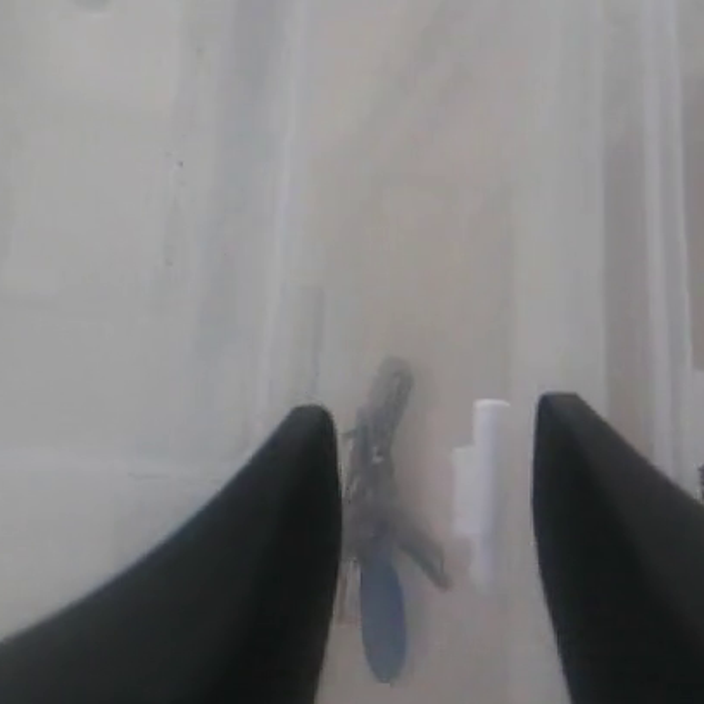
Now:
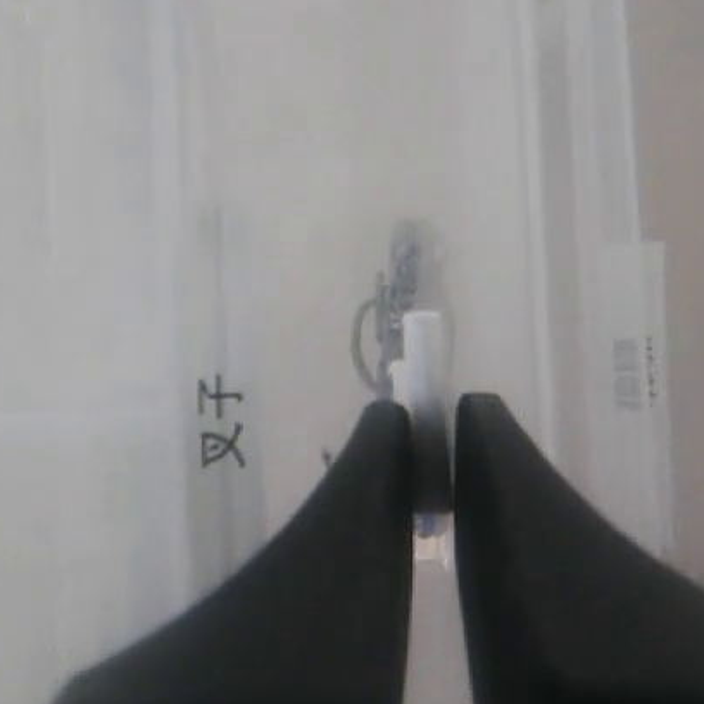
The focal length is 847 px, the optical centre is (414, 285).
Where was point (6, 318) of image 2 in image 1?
[58, 436]
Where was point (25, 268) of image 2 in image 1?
[86, 386]
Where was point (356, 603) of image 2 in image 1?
on the gripper
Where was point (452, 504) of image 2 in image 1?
on the gripper
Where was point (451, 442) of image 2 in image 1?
on the gripper
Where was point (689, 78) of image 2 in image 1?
out of view
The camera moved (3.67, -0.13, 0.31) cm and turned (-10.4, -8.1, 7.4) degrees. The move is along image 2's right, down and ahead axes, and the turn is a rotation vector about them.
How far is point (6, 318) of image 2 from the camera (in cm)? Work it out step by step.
Match in image 1: (58, 436)
Lens distortion: small
Corrected for the turn = (58, 436) rotated by (10.4, 8.1, -7.4) degrees = (208, 312)
Parallax in x = 208 − 6 = 202 px
Pixels from centre = 208 − 414 = -206 px
Depth = (focal length × move right − pixels from centre × move ahead) ÷ parallax = (847 × 3.67 − (-206) × 0.31) ÷ 202 = (3108.49 − (-63.86)) ÷ 202 = 3172.35 ÷ 202 = 15.7 cm
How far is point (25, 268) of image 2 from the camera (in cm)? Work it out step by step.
Match in image 1: (86, 386)
Lens distortion: small
Corrected for the turn = (86, 386) rotated by (10.4, 8.1, -7.4) degrees = (225, 263)
Parallax in x = 225 − 25 = 200 px
Pixels from centre = 225 − 414 = -189 px
Depth = (focal length × move right − pixels from centre × move ahead) ÷ parallax = (847 × 3.67 − (-189) × 0.31) ÷ 200 = (3108.49 − (-58.59)) ÷ 200 = 3167.08 ÷ 200 = 15.8 cm
